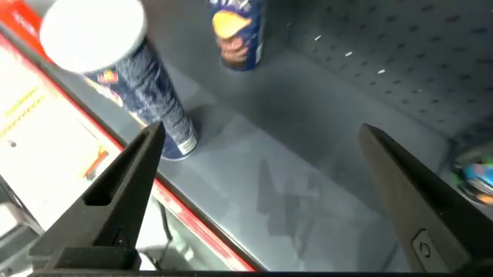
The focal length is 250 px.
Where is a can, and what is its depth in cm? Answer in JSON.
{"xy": [239, 15], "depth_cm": 29.5}
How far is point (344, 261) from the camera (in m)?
0.294
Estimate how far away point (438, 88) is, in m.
0.319
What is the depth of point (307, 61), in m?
0.418
